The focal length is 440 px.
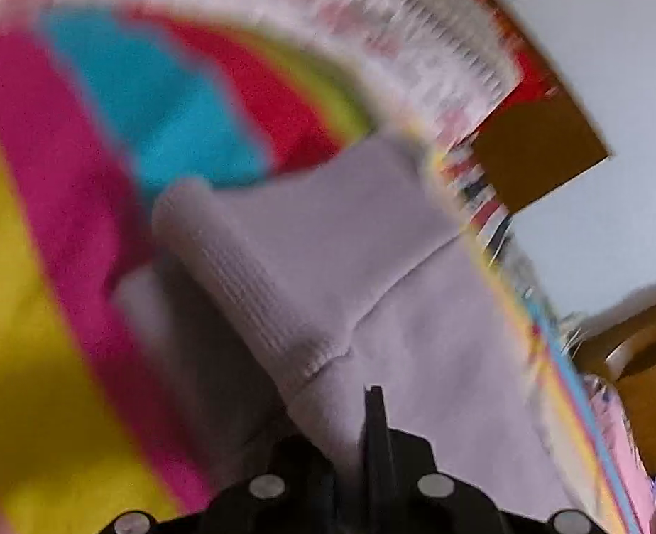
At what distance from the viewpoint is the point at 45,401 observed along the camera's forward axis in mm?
86

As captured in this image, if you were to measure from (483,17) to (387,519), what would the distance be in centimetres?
133.8

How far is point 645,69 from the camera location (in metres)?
1.126

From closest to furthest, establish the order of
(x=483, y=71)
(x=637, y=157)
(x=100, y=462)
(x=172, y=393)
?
1. (x=100, y=462)
2. (x=172, y=393)
3. (x=483, y=71)
4. (x=637, y=157)

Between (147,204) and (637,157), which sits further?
(637,157)

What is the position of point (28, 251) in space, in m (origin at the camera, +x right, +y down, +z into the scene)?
(-0.078, -0.005, 0.096)

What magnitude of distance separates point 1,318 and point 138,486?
0.053 meters

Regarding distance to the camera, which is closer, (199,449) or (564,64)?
(199,449)

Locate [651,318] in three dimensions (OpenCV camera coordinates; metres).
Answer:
(1.236, 0.178, 1.349)

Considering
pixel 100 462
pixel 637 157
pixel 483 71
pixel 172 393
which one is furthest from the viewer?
pixel 637 157

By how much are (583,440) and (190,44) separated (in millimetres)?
460

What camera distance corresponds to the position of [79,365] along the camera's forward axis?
0.313ft

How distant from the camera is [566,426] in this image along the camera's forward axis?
335mm

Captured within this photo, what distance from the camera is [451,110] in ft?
3.097

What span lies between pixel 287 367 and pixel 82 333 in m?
0.054

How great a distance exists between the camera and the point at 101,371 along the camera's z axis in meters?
0.099

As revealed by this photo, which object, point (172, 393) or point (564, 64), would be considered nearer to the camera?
point (172, 393)

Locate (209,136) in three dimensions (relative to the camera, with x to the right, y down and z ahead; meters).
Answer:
(-0.046, -0.050, 0.159)

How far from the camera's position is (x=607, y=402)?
4.010 ft

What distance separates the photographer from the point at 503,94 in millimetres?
1050

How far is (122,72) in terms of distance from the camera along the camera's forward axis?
0.146 meters

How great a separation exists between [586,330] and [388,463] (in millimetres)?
1795

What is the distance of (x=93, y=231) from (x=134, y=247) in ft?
0.044
